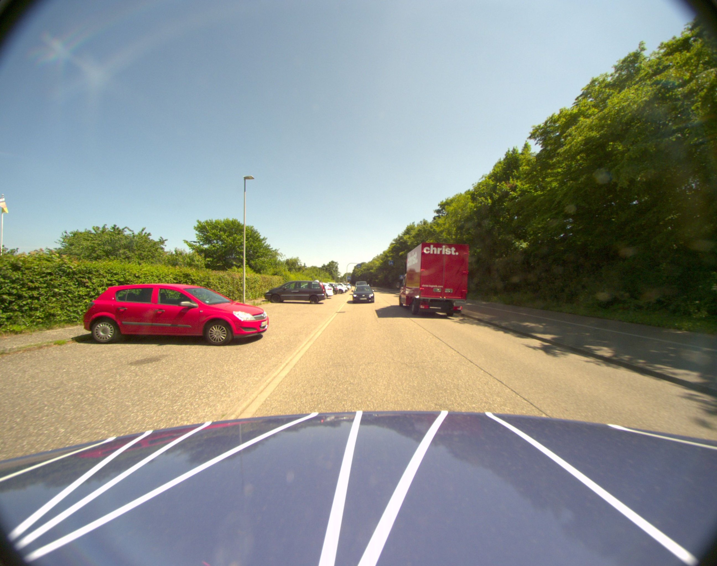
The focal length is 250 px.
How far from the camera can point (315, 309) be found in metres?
16.1

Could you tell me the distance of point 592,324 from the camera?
1019cm

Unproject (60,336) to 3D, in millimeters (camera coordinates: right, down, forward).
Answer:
(-8022, 1364, 6749)

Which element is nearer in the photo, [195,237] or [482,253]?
[482,253]

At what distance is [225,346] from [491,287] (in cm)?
2036

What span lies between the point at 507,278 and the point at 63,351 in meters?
23.6

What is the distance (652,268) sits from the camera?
10125 mm

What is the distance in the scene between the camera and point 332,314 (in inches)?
556

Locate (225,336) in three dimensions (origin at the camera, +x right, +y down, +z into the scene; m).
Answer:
(-3.18, 1.20, 5.95)

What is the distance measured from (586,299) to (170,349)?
15.7 m

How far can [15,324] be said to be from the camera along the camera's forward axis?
6240 mm

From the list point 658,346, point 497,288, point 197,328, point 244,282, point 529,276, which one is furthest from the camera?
point 497,288

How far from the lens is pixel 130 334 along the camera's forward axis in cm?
589

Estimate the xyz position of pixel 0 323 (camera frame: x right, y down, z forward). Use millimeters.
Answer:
(-8463, 883, 5922)

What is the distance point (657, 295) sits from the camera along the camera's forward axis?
902 centimetres

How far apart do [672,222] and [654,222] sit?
943 mm

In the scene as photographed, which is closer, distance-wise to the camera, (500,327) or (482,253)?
(500,327)

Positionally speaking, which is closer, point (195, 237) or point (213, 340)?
point (213, 340)

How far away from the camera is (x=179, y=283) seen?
1175cm

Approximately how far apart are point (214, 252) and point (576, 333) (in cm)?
3255

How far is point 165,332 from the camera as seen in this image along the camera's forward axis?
5.88 m

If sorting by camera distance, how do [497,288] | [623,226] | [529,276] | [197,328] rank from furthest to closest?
[497,288] → [529,276] → [623,226] → [197,328]

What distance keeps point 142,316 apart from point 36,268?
150 inches
